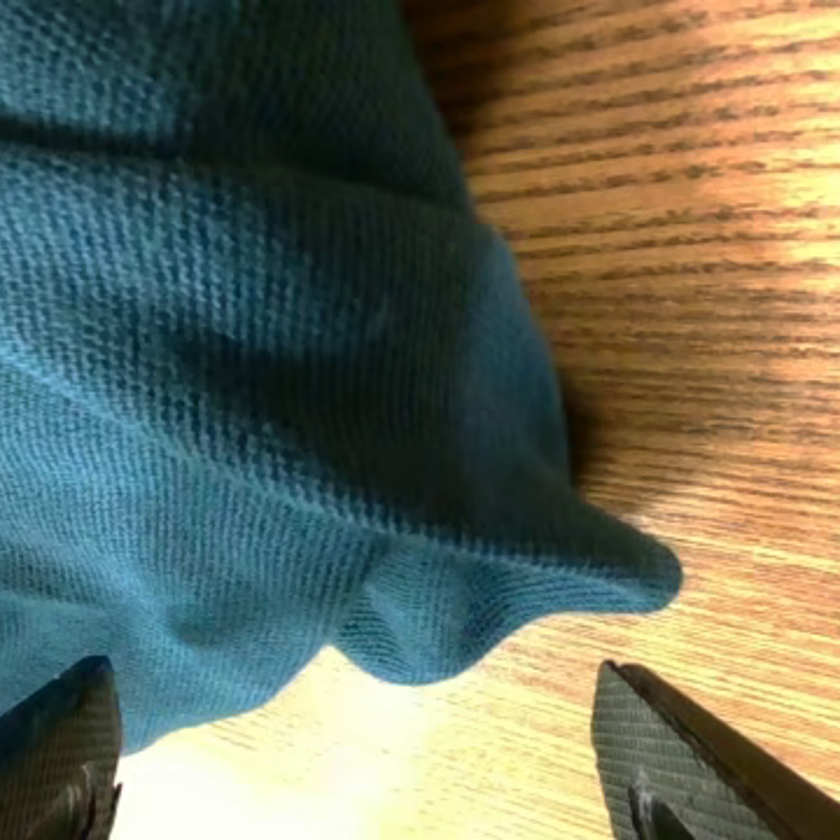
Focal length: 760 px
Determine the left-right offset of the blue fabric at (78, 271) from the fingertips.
Left by 0.023 m

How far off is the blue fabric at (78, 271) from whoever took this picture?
0.060 m

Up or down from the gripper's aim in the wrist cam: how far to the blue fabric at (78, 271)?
Up by 0.057 m

